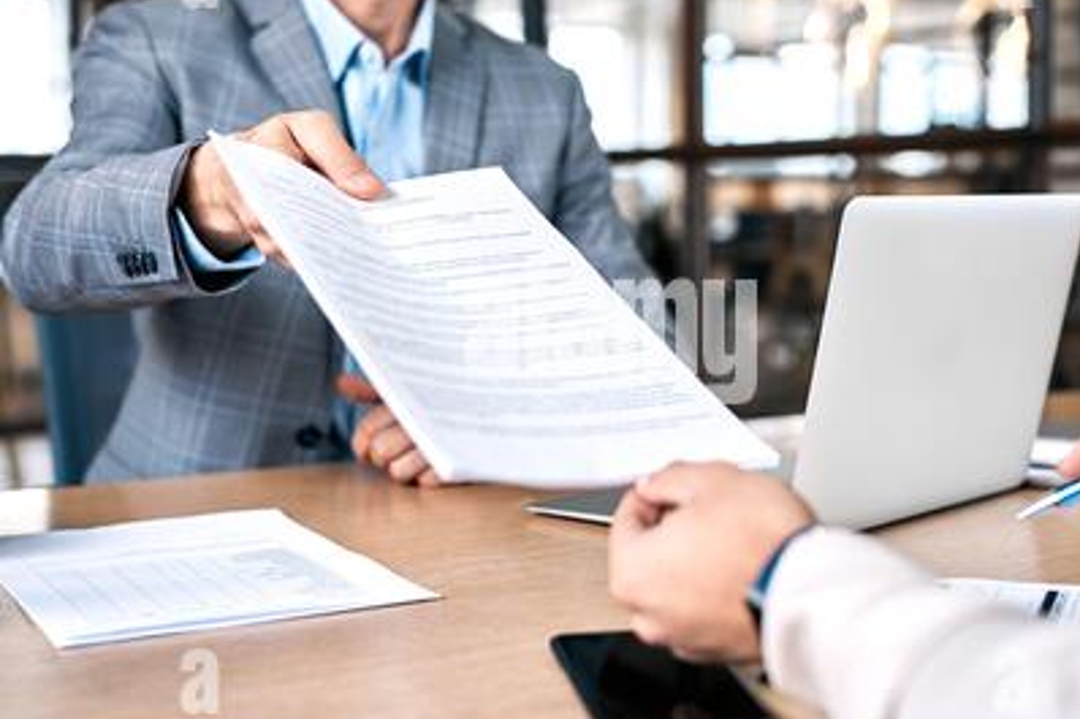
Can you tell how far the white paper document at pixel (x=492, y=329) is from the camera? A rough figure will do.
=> 42 inches
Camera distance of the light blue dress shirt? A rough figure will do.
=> 74 inches
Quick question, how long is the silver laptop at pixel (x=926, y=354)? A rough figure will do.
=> 13 inches
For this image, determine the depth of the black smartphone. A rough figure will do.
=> 40 inches
